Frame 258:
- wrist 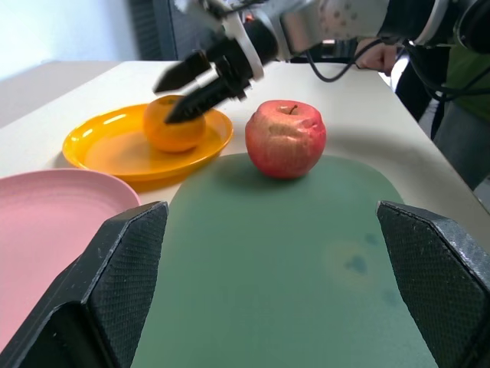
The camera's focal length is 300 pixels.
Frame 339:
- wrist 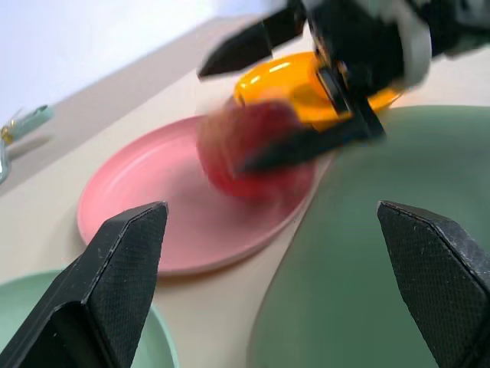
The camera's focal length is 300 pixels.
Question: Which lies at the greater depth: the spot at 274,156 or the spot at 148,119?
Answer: The spot at 148,119 is deeper.

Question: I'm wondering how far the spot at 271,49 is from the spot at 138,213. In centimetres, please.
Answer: I get 17.1cm.

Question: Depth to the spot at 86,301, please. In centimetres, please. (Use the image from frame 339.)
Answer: I'd say 5.6cm.

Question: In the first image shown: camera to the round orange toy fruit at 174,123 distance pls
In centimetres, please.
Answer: Roughly 32.7cm.

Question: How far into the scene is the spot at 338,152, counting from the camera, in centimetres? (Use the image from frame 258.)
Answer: Roughly 35.4cm.

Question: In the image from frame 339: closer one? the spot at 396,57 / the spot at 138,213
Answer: The spot at 138,213 is in front.

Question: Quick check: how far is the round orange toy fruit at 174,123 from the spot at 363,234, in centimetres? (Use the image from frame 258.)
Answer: roughly 22.0cm

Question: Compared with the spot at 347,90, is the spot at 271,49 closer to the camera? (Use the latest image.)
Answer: No.

